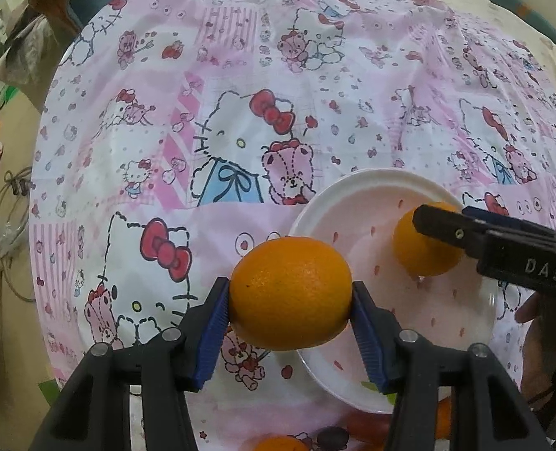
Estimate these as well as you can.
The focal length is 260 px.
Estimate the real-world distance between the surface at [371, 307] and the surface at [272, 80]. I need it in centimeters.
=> Around 25.1cm, point to point.
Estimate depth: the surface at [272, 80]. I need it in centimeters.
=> Roughly 25.0cm from the viewpoint.
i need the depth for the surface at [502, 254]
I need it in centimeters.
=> It's about 8.4cm away.
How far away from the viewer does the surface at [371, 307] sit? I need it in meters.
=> It's about 0.093m away.
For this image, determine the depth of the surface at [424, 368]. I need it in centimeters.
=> The depth is 5.7cm.
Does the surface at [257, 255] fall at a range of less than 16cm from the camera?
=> Yes
